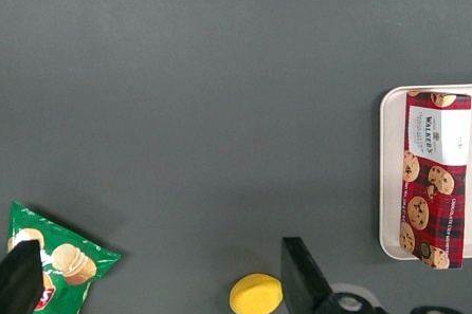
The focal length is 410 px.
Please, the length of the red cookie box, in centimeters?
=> It measures roughly 23.6 centimeters.
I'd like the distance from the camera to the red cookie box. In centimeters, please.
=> Approximately 55.7 centimeters.
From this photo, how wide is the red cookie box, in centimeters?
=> About 8.8 centimeters across.
